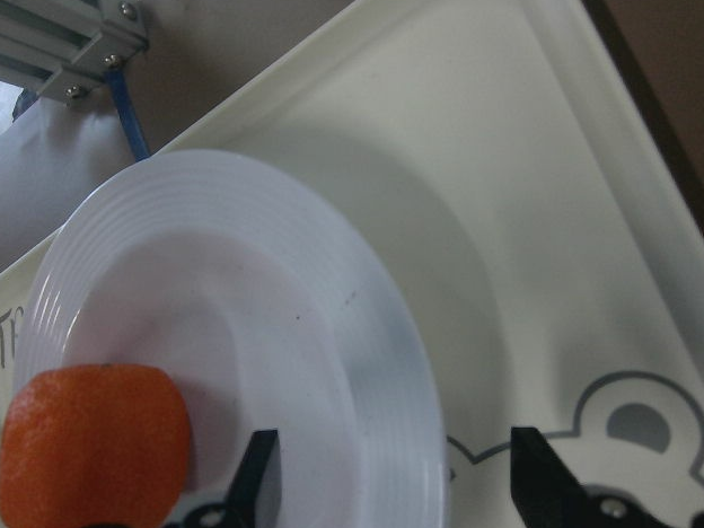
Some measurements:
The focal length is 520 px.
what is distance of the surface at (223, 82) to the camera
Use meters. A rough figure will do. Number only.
0.24

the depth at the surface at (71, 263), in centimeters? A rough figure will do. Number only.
24

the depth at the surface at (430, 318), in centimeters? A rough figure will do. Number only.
19

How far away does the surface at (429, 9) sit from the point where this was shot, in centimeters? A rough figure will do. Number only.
19

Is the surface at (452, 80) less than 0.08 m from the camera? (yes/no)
no

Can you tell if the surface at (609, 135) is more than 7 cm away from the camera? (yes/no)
yes

